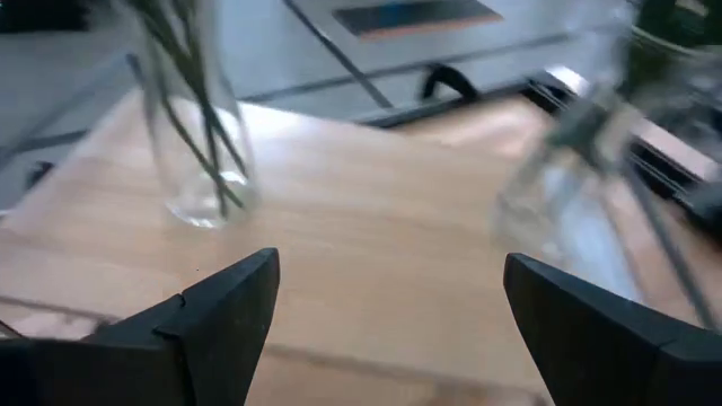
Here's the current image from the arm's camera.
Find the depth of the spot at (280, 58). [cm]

228.1 centimetres

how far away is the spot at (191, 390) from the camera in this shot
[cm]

6.2 centimetres

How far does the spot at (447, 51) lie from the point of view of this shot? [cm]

260.8 centimetres

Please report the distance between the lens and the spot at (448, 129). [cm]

58.8 centimetres

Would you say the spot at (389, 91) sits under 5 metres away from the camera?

yes

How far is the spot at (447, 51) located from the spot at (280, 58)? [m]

1.183 metres

